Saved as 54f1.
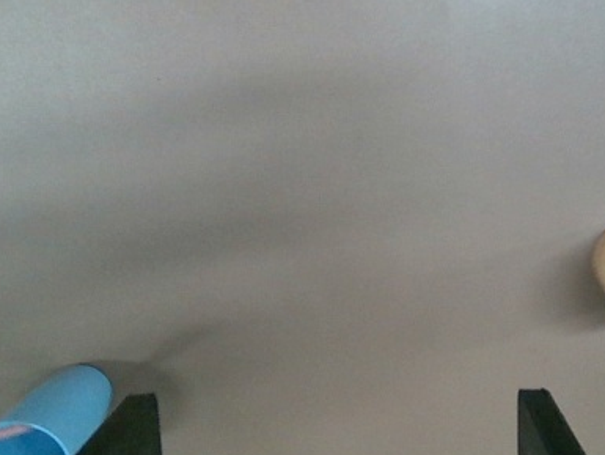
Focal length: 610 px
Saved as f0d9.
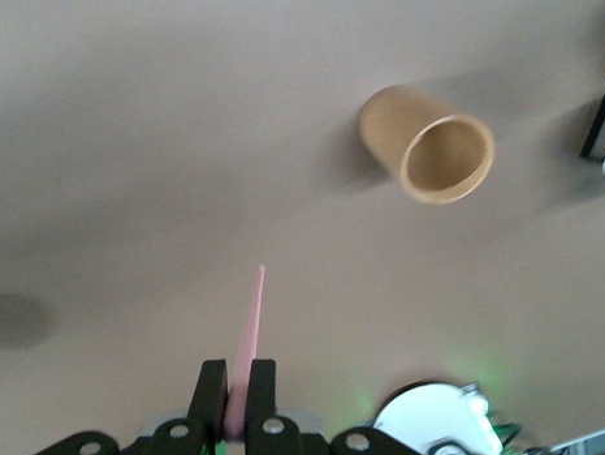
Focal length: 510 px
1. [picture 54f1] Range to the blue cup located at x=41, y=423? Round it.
approx. 52 centimetres
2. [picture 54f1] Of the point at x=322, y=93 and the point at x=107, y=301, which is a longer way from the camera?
the point at x=107, y=301
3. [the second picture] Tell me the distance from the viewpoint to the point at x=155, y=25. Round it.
approx. 45 centimetres
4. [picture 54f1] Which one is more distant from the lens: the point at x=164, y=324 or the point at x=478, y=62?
the point at x=164, y=324
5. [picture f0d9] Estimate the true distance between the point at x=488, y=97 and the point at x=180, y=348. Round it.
approx. 47 centimetres
